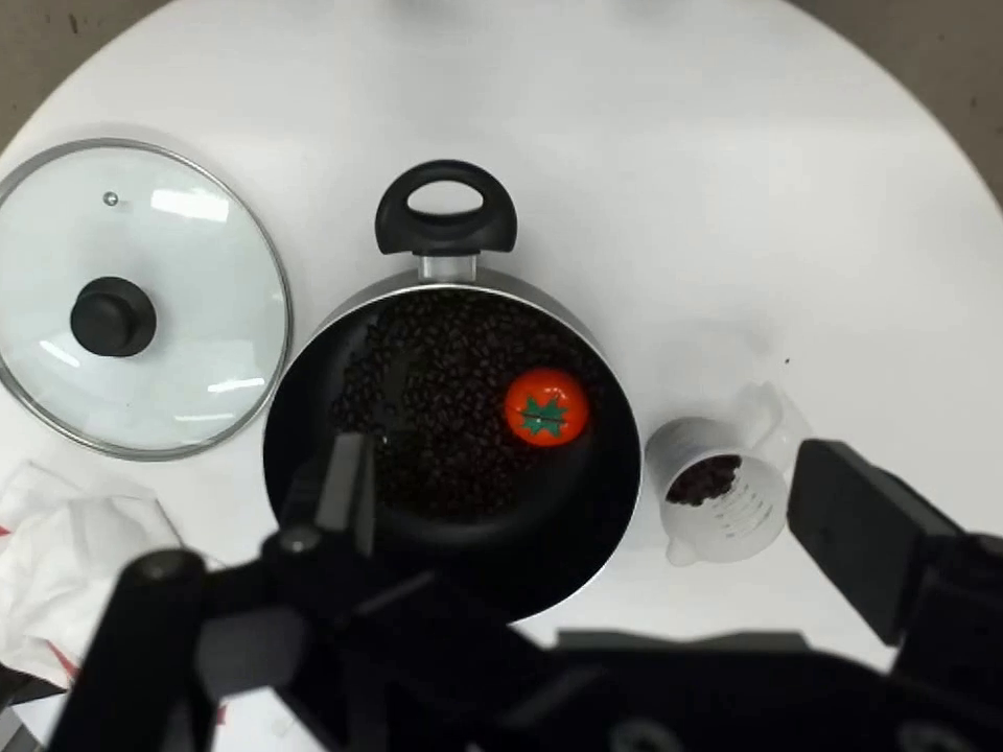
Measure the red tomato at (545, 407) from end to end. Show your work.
Actual size ≈ 6.1 cm
Edges: (504, 407), (588, 407)
Size in pixels = 588 − 504 = 84 px
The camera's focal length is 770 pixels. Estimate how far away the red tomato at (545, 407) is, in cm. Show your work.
Depth = focal length × actual size / size in pixels = 770 × 6.1 / 84 = 55.9 cm
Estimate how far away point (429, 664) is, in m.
0.084
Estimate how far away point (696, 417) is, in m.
0.585
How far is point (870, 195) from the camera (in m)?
0.517
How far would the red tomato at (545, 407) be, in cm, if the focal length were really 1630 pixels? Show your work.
Depth = focal length × actual size / size in pixels = 1630 × 6.1 / 84 = 118.4 cm
